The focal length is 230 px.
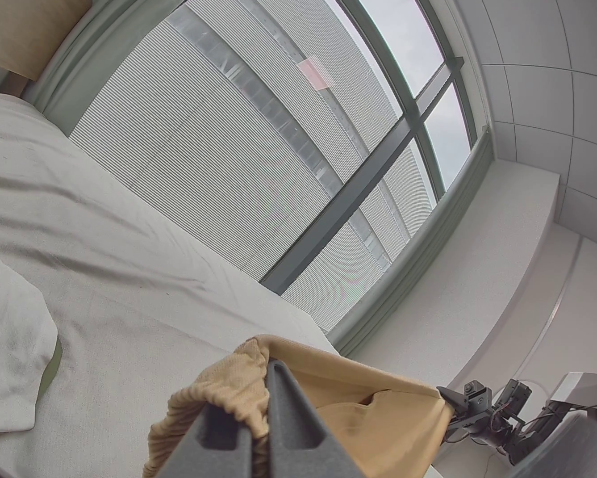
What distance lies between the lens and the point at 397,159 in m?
1.614

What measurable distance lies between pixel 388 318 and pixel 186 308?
1926 mm

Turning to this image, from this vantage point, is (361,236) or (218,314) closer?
(218,314)

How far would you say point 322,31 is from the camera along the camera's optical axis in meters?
1.068

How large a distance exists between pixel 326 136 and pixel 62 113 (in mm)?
1324

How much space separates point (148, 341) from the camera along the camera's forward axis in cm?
27.9

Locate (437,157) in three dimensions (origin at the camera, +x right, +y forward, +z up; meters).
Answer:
(1.273, 1.913, 0.715)

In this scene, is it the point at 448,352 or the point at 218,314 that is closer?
the point at 218,314

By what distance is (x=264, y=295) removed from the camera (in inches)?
43.53

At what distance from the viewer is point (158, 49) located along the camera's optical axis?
2.329 feet

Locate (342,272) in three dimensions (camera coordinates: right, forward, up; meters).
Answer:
(0.315, 1.657, -0.237)

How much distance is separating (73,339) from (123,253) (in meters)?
0.263

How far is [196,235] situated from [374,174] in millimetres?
1144

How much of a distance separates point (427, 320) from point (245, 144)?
1.901 m

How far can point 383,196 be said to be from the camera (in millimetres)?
1629

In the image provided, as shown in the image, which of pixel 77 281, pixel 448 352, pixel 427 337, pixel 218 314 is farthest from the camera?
pixel 427 337

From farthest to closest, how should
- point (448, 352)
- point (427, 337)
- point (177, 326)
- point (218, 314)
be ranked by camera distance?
point (427, 337), point (448, 352), point (218, 314), point (177, 326)

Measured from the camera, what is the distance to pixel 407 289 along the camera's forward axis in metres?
1.959

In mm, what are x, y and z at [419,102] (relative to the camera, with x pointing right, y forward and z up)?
(977, 1588, 1046)

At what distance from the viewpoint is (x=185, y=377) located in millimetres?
282

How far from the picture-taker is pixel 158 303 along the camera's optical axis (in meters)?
0.374

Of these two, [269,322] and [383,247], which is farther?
[383,247]

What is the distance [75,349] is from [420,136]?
217.9 centimetres
